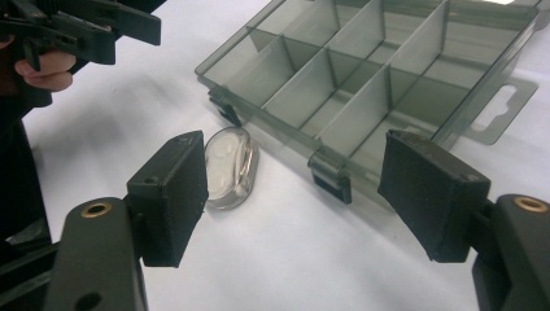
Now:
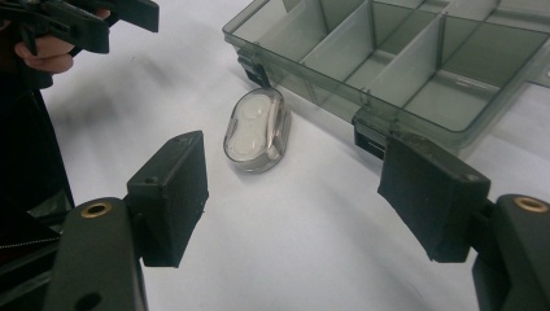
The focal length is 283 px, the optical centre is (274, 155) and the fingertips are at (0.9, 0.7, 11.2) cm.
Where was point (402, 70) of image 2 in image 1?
[353, 116]
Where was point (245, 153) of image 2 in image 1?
[215, 192]
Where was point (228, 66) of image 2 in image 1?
[204, 102]
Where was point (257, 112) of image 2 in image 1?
[227, 150]
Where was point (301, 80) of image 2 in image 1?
[264, 123]
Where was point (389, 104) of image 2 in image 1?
[337, 152]
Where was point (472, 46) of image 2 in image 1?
[417, 91]
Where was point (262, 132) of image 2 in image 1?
[230, 171]
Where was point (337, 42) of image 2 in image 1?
[298, 85]
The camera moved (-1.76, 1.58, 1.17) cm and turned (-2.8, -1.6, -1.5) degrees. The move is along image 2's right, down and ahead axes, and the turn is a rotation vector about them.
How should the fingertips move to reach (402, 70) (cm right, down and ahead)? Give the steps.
Match in image 1: (353, 116)
Lens distortion: small
Without the rotation = (353, 116) rotated by (2.8, 1.6, 1.5) degrees = (363, 104)
Disparity in x = 363 - 402 = -39 px
Pixels from centre = 363 - 274 = 89 px
Depth = (focal length · move right - pixels from centre · move ahead) / disparity = (283 · (-1.76) - 89 · 1.17) / (-39) = (-498.08 - 104.13) / (-39) = -602.21 / (-39) = 15.4 cm
Right of the camera = (x - centre x) · depth / focal length = (402 - 274) · 15.4 / 283 = 7.0 cm
Down from the camera = (y - centre y) · depth / focal length = (70 - 155) · 15.4 / 283 = -4.6 cm
From the fingertips = (right, down, depth) - fingertips = (7.0, -4.6, 15.4) - (0.9, 0.7, 11.2) = (6.1, -5.3, 4.2) cm
Between the fingers? no
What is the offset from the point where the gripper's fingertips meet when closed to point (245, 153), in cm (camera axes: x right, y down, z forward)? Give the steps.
Match in image 1: (215, 192)
Lens distortion: small
Without the rotation = (215, 192) rotated by (2.8, 1.6, 1.5) degrees = (223, 176)
Disparity in y = 176 - 153 = 23 px
Pixels from centre = 176 - 155 = 21 px
Depth = (focal length · move down - pixels from centre · move ahead) / disparity = (283 · 1.58 - 21 · 1.17) / 23 = (447.14 - 24.57) / 23 = 422.57 / 23 = 18.4 cm
Right of the camera = (x - centre x) · depth / focal length = (245 - 274) · 18.4 / 283 = -1.9 cm
Down from the camera = (y - centre y) · depth / focal length = (153 - 155) · 18.4 / 283 = -0.1 cm
From the fingertips = (right, down, depth) - fingertips = (-1.9, -0.1, 18.4) - (0.9, 0.7, 11.2) = (-2.8, -0.8, 7.2) cm
Between the fingers? no
